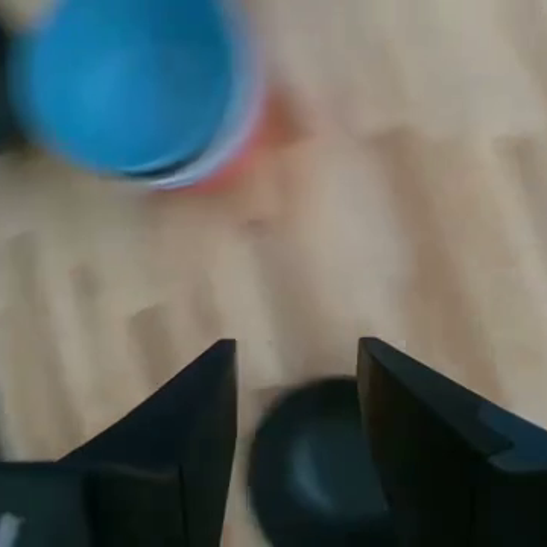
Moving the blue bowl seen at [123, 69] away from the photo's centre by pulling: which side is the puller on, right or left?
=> left
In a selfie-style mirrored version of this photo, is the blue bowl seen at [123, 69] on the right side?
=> yes
